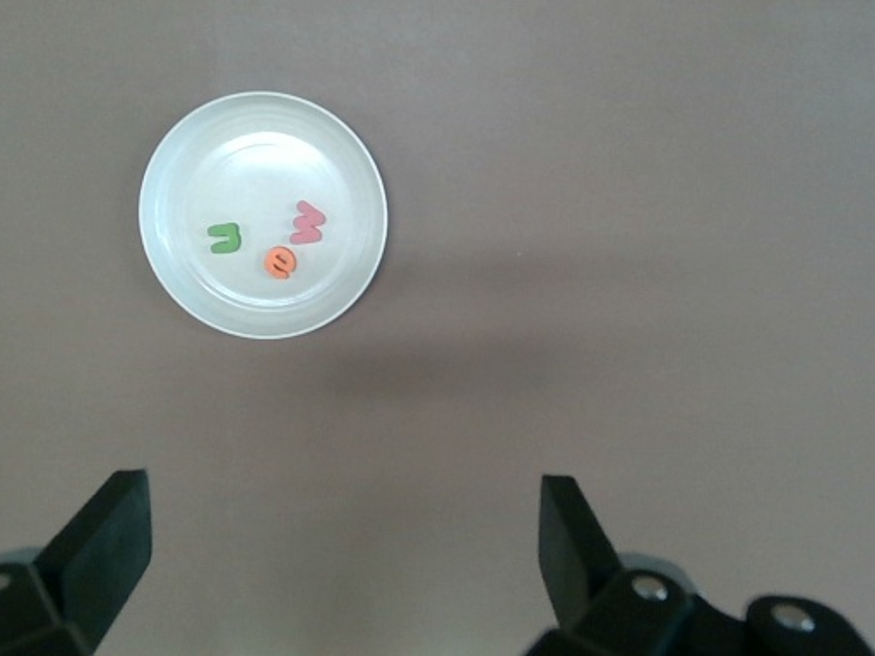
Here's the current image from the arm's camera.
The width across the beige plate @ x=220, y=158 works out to 0.199 metres.
